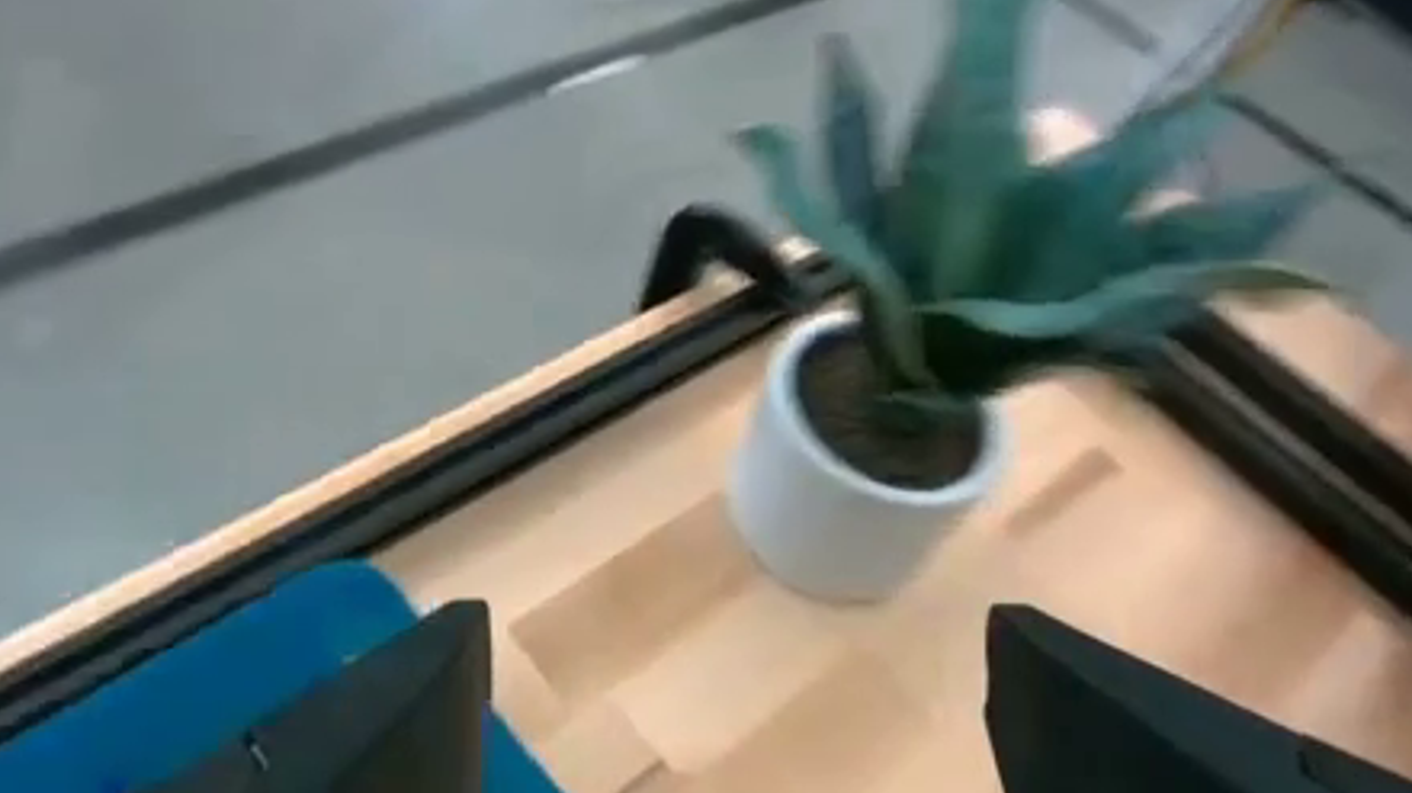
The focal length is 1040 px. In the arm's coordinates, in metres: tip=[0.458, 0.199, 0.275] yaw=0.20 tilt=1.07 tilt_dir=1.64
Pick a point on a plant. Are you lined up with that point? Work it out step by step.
Plant: pixel (893, 393)
Going straight down, the gripper lands: below the image
Offset right in the image ≈ 0.115 m
Offset up in the image ≈ 0.204 m
Image right, in the arm's axes = (cos(yaw), sin(yaw)) = (cos(0.20), sin(0.20)) = (0.980, 0.199)
Image up, in the arm's axes = (-sin(yaw), cos(yaw)) = (-0.199, 0.980)
Move = offset right × image right + offset up × image up = 0.115 × (0.980, 0.199) + 0.204 × (-0.199, 0.980) = (0.072, 0.223) m
Goal = tip + move = (0.458, 0.199) + (0.072, 0.223) = (0.530, 0.422) m
Distance to move = √(0.072² + 0.223²) = 0.234 m
Lined up (within 0.02 m)? 0.234 ≥ 0.02, so no
